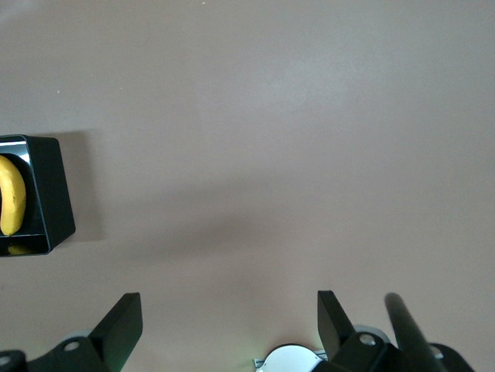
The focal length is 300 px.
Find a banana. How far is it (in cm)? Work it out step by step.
Pixel: (12, 187)
Opposite edges: (13, 164), (13, 234)
Span in the image = 234 - 164 = 70 px
Actual span: about 15.6 cm
Depth = focal length * actual span / span in the image = 300 * 15.6 / 70 = 66.9 cm
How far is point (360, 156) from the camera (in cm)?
63.5
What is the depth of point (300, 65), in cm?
60.4
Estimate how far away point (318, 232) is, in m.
0.673
